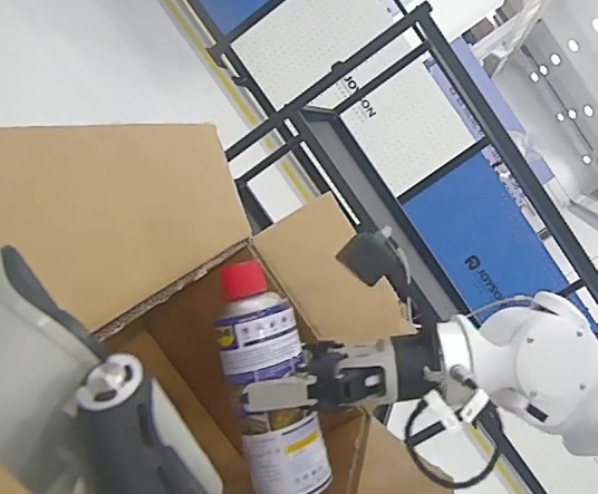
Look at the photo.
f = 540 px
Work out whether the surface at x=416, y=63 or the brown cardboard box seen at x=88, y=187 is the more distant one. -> surface at x=416, y=63
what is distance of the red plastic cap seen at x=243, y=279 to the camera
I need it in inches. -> 16.7
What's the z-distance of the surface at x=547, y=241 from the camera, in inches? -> 120.0
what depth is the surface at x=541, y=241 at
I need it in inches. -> 116.6
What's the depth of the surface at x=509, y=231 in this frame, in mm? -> 3019
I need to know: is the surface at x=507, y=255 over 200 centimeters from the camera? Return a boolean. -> True
